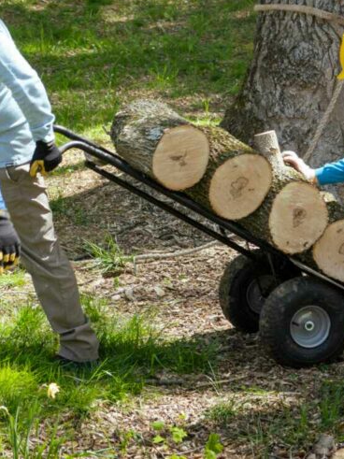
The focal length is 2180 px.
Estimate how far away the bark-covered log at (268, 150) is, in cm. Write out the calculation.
Endpoints: (262, 131), (274, 171)
Actual span: about 18.7 cm
Span in the image = sqrt((274 - 262)^2 + (171 - 131)^2) = 42 px
Depth = focal length * actual span / span in the image = 2180 * 18.7 / 42 = 970.6 cm
